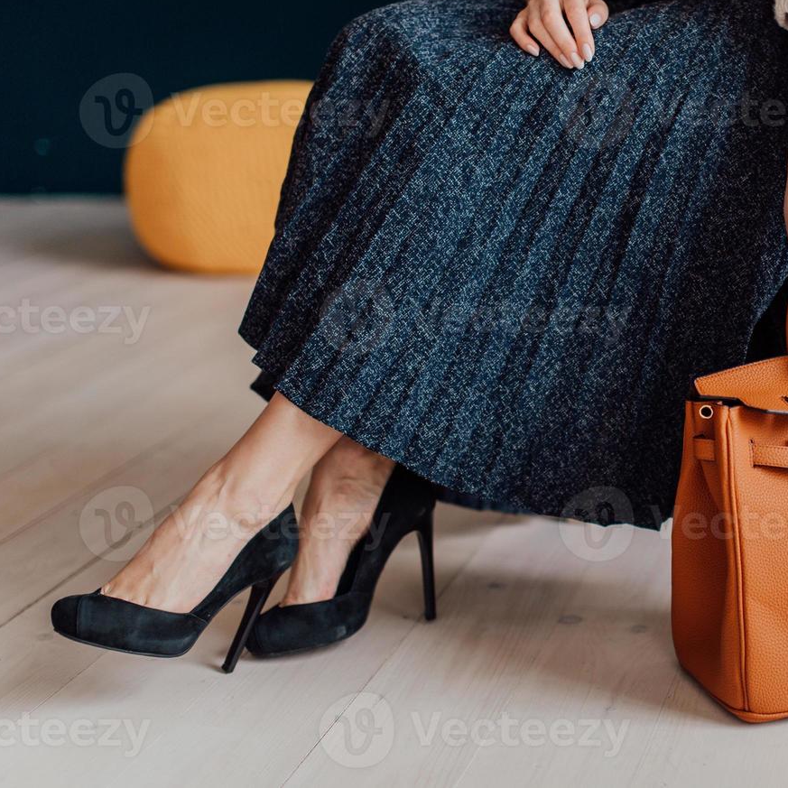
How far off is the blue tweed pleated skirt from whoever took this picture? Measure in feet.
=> 5.5 ft
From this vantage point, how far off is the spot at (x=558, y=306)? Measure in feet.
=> 5.6 ft
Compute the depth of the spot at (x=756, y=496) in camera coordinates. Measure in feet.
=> 5.0 ft
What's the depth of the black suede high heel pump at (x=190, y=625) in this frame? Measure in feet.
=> 5.2 ft
